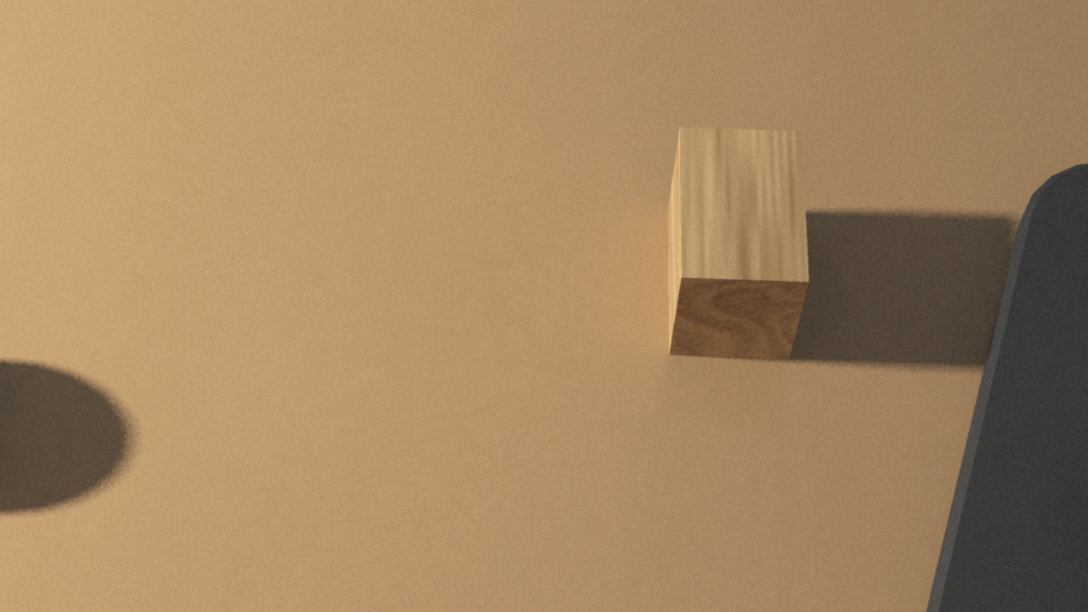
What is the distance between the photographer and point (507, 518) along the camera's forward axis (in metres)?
0.495

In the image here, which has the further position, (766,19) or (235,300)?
(766,19)

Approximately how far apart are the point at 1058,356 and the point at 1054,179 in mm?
53

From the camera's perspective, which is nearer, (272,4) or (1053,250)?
(1053,250)

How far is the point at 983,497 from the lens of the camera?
1.609 feet

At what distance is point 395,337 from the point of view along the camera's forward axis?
0.520 m

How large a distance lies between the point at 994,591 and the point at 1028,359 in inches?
2.47

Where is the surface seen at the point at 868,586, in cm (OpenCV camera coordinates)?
(7.6, 6.6, 48.9)

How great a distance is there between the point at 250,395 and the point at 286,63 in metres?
0.102

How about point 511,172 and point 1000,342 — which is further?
point 511,172

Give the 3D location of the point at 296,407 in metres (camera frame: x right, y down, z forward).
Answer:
(-0.060, 0.025, 0.509)

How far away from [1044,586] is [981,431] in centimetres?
4.1

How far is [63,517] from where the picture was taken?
0.493 m

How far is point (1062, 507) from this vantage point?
1.606ft

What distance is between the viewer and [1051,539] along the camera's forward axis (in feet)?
1.592

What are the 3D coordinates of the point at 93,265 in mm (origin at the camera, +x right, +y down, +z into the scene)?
(-114, -10, 528)

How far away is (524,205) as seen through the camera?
21.30 inches

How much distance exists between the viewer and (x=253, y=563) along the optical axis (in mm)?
488

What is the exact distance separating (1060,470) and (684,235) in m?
0.105

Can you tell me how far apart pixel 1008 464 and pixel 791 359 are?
60mm

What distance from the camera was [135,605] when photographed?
482mm
